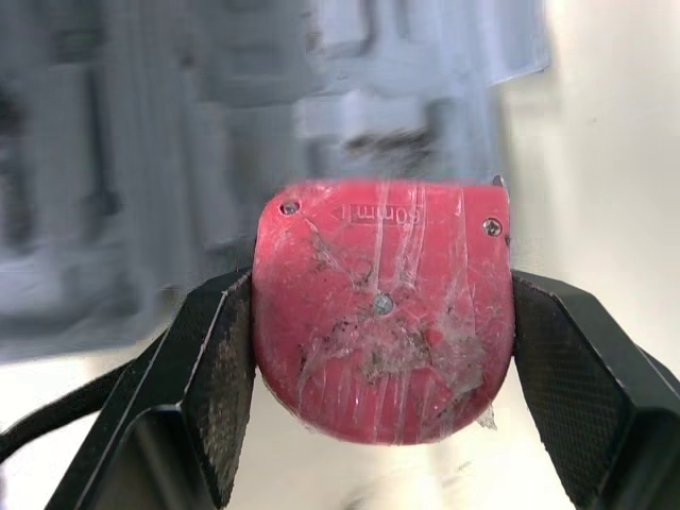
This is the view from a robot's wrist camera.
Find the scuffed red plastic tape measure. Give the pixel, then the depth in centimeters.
<383, 319>, 8.5 cm
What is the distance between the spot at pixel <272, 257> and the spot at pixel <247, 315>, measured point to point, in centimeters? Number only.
1.3
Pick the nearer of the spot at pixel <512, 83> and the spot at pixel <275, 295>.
spot at pixel <275, 295>
